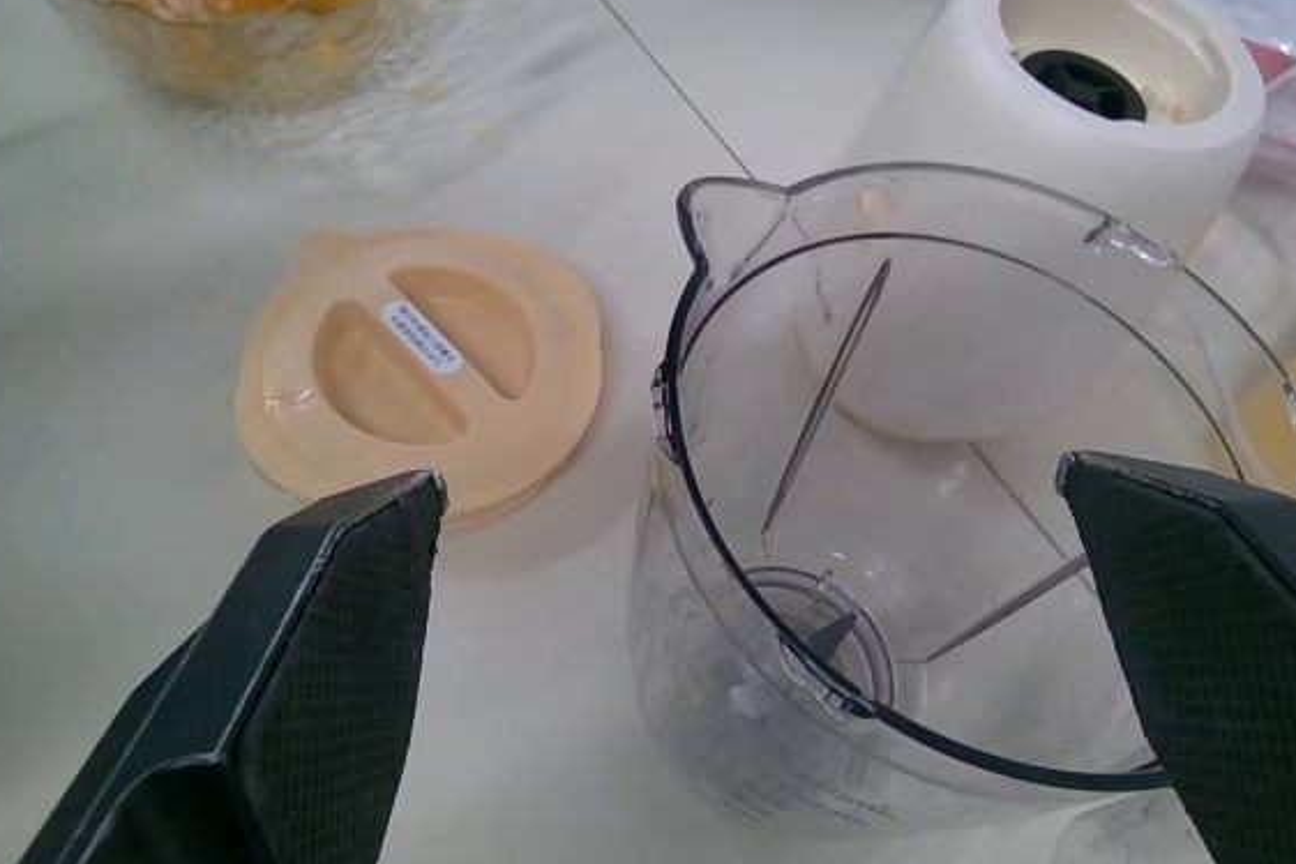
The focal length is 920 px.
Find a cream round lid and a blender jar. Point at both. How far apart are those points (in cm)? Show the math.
Cream round lid: pixel (430, 349), depth ≈ 33.2 cm
Blender jar: pixel (877, 655), depth ≈ 32.2 cm
Gap across the image ≈ 19.4 cm
Depth gap = 33.2 − 32.2 = 1.0 cm
Straight-line distance = √(gap across the image² + depth gap²) = √(19.4² + 1.0²) = 19.4 cm
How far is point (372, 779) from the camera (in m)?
0.077
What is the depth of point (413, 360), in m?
0.330
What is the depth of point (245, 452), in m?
0.322
